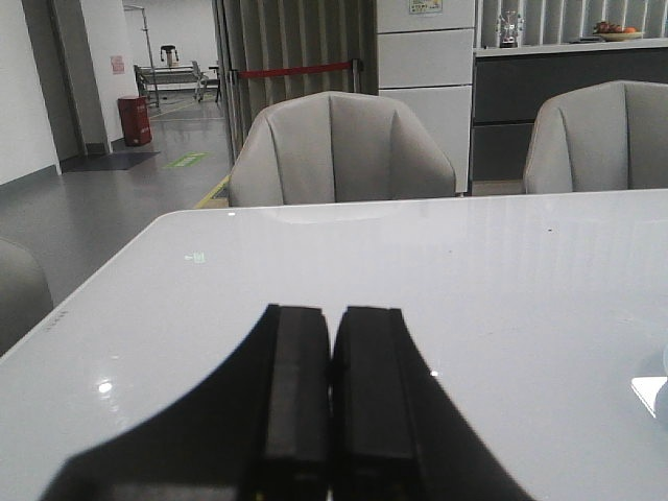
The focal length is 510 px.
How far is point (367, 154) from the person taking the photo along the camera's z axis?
118.2 cm

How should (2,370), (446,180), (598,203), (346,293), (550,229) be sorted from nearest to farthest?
(2,370)
(346,293)
(550,229)
(598,203)
(446,180)

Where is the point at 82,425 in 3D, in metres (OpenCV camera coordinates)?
(-0.194, 0.153, 0.398)

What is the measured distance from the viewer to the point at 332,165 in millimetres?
1209

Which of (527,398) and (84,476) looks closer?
(84,476)

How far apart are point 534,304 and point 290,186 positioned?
2.382 ft

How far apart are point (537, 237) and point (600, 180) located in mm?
460

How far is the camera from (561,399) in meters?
0.39

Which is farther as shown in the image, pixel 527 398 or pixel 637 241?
pixel 637 241

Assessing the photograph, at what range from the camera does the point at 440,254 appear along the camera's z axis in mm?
675

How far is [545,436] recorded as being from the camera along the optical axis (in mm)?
358

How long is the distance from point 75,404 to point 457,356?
0.32 m

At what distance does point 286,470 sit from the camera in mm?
71

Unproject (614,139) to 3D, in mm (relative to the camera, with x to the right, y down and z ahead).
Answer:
(581, -183, 1073)

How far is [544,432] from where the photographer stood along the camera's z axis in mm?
362

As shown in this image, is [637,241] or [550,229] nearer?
[637,241]

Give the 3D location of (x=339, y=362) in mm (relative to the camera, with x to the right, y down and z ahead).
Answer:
(1, 26, 98)

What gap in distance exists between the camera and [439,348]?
46.8cm

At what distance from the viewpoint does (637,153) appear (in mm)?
1070

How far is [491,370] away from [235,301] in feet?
0.94

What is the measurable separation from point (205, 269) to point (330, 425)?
61.7 centimetres

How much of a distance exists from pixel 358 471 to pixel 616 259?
25.69 inches

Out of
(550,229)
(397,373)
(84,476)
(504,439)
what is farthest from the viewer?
(550,229)
